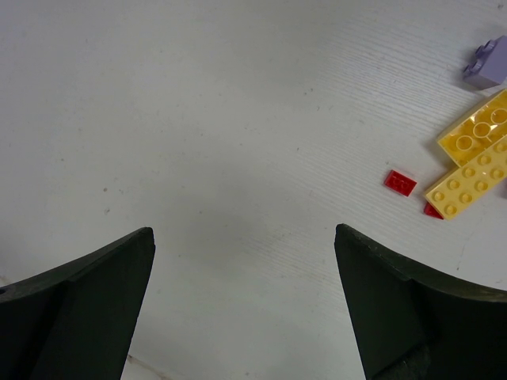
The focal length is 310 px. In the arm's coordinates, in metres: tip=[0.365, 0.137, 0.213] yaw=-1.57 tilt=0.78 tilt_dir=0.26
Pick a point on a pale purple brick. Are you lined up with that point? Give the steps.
Pale purple brick: pixel (487, 63)
Where the gripper would land if lowered straight down: (293, 188)
Gap right in the image ≈ 0.155 m
Gap up in the image ≈ 0.105 m
Image right, in the arm's axes = (cos(yaw), sin(yaw)) = (cos(-1.57), sin(-1.57)) = (0.001, -1.000)
Image up, in the arm's axes = (-sin(yaw), cos(yaw)) = (1.000, 0.001)
Move = gap right × image right + gap up × image up = 0.155 × (0.001, -1.000) + 0.105 × (1.000, 0.001) = (0.105, -0.155) m
New position = tip + move = (0.365, 0.137) + (0.105, -0.155) = (0.470, -0.018) m
Distance to move = √(0.105² + (-0.155)²) = 0.187 m
Lined up (within 0.02 m)? 0.187 ≥ 0.02, so no
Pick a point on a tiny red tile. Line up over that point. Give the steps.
Tiny red tile: pixel (400, 183)
Where the gripper would land if lowered straight down: (293, 188)
Gap right in the image ≈ 0.103 m
Gap up in the image ≈ 0.008 m
Image right, in the arm's axes = (cos(yaw), sin(yaw)) = (cos(-1.57), sin(-1.57)) = (0.001, -1.000)
Image up, in the arm's axes = (-sin(yaw), cos(yaw)) = (1.000, 0.001)
Move = gap right × image right + gap up × image up = 0.103 × (0.001, -1.000) + 0.008 × (1.000, 0.001) = (0.008, -0.103) m
New position = tip + move = (0.365, 0.137) + (0.008, -0.103) = (0.373, 0.034) m
Distance to move = √(0.008² + (-0.103)²) = 0.103 m
Lined up to begin with (within 0.02 m)? 0.103 ≥ 0.02, so no
